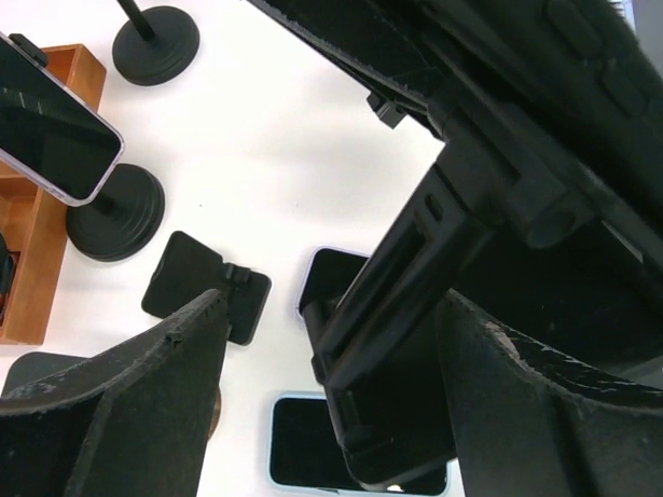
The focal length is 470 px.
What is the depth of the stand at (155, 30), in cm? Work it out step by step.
Physical size ≈ 10.5 cm
Opposite edges: (117, 34), (197, 27)
Apparent size = √((197 − 117)² + (34 − 27)²) = 80 px
Distance from the camera = focal length × physical size ÷ apparent size = 470 × 10.5 ÷ 80 = 61.7 cm
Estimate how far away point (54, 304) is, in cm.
49.0
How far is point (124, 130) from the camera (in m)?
0.550
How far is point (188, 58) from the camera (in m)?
0.561
